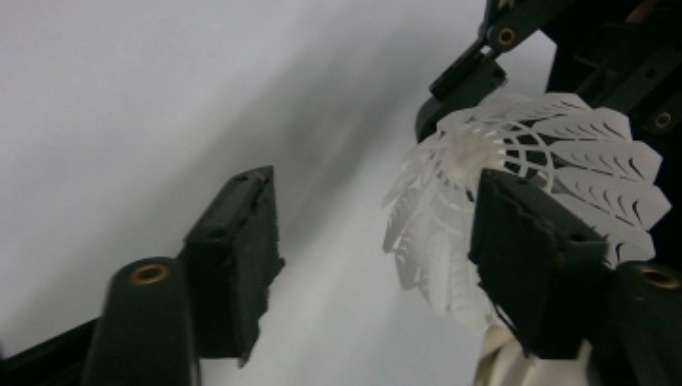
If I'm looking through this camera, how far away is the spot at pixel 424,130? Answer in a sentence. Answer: The spot at pixel 424,130 is at a depth of 5.8 inches.
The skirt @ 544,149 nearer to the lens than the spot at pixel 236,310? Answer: No
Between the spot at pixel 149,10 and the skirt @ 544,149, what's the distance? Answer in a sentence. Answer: Measured in 3D, the distance from the spot at pixel 149,10 to the skirt @ 544,149 is 10.2 inches.
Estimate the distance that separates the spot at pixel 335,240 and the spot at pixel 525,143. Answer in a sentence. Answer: Going straight from the spot at pixel 335,240 to the spot at pixel 525,143 covers 5.6 inches.
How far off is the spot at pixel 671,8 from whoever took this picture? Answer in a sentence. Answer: The camera is separated from the spot at pixel 671,8 by 5.2 inches.
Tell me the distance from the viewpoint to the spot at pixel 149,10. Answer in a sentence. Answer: The photo places the spot at pixel 149,10 at a depth of 10.6 inches.
